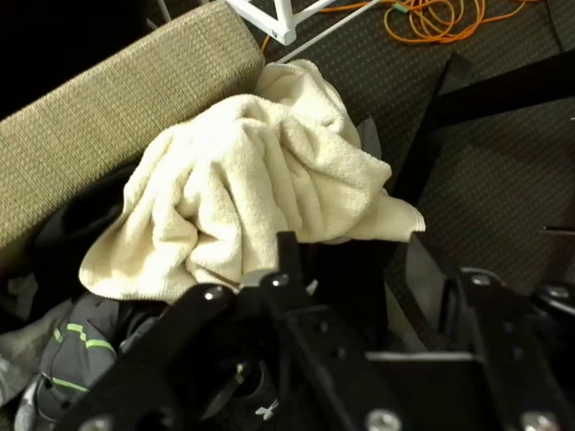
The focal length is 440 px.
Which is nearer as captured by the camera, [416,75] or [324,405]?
[324,405]

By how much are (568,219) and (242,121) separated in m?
1.44

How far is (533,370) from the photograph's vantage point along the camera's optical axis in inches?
3.30

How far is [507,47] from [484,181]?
16.77 inches

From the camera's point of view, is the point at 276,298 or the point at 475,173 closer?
the point at 276,298

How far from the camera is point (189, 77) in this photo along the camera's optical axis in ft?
1.64

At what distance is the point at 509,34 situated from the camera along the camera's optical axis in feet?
4.60

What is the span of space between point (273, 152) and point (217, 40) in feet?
0.47

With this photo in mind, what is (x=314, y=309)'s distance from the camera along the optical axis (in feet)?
0.34

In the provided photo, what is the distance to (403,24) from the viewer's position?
1.30 m

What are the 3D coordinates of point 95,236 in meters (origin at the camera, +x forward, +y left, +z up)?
(0.493, 0.218, -0.023)

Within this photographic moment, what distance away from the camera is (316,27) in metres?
1.22

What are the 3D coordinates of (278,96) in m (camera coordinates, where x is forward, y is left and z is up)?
(0.587, 0.013, 0.159)

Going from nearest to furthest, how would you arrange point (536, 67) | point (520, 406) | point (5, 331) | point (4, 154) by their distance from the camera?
point (520, 406)
point (4, 154)
point (5, 331)
point (536, 67)

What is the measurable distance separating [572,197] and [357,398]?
1720 millimetres

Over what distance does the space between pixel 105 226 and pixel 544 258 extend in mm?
1459

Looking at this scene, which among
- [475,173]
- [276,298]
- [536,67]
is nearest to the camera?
[276,298]

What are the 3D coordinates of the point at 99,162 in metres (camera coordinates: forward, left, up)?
(0.480, 0.207, 0.059)

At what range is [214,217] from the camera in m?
0.48

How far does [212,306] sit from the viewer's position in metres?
0.11

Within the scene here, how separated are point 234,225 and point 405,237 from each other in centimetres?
32.2

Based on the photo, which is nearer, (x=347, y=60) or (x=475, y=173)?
(x=347, y=60)

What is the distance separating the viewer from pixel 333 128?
0.57 m
